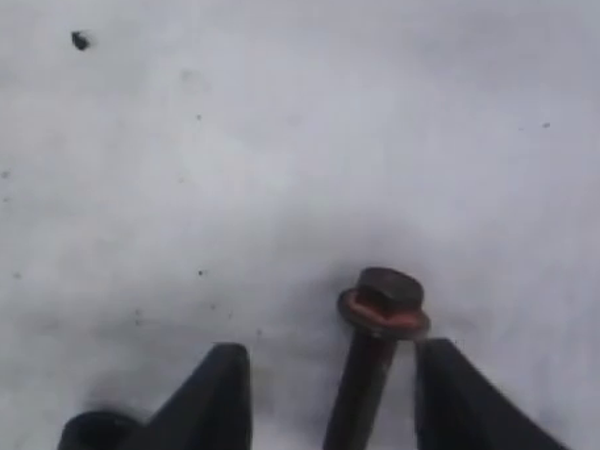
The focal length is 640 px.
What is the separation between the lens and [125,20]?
13.1 centimetres

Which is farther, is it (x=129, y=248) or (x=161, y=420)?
(x=129, y=248)

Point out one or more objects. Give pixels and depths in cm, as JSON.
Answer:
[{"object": "bolt", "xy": [363, 401], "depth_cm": 14.5}]

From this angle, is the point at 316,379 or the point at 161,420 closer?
the point at 161,420

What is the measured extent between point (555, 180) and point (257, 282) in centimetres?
7.2

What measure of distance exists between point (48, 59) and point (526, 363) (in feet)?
0.416

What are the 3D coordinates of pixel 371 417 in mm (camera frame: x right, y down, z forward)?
(17, 44, 149)

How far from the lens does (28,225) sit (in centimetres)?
14.0

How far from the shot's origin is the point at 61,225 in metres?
0.140

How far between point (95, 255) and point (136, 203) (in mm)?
15

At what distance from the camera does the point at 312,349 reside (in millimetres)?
151

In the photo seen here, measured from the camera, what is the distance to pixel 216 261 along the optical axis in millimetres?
144

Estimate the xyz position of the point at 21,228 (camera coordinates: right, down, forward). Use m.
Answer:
(-0.058, 0.001, 0.140)

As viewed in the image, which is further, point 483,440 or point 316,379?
point 316,379

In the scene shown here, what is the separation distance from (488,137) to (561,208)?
0.080ft

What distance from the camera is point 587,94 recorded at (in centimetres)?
14.0

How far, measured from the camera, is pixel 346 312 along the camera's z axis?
138 mm

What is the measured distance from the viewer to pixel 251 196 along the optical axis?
0.463ft
